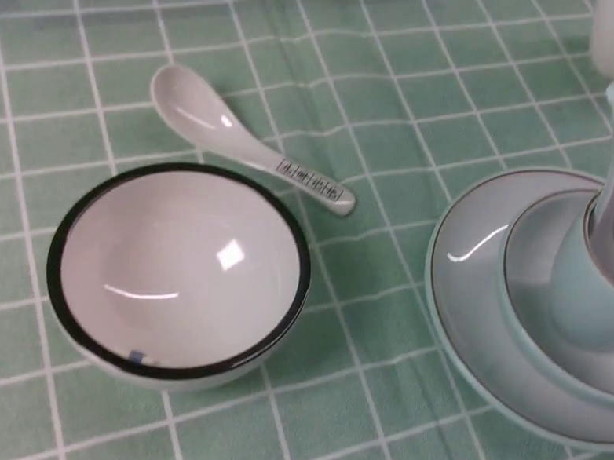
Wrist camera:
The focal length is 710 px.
The white bowl at x=180, y=265 is at a depth of 35 cm.
The span of the white bowl at x=180, y=265 from edge to edge is 11 cm.
